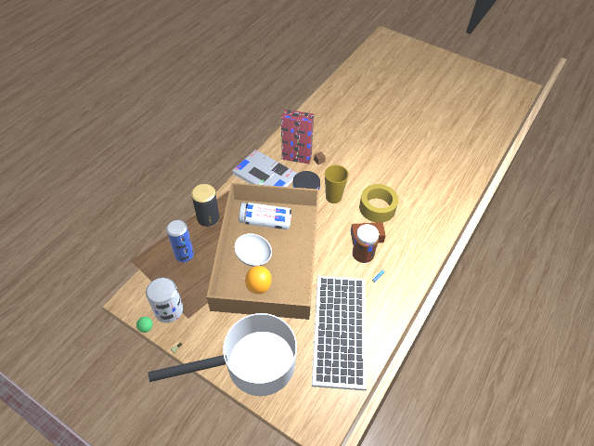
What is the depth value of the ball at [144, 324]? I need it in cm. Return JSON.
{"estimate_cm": 125}
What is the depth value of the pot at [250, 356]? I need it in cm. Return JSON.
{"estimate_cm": 125}
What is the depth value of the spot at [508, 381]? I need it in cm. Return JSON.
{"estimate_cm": 199}
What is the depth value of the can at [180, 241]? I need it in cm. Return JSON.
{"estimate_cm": 132}
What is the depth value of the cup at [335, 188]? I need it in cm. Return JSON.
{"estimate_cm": 147}
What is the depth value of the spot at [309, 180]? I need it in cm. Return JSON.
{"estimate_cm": 155}
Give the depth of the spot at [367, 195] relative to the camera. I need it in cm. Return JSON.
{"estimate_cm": 150}
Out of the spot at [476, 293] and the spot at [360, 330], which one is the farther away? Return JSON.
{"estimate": "spot at [476, 293]"}
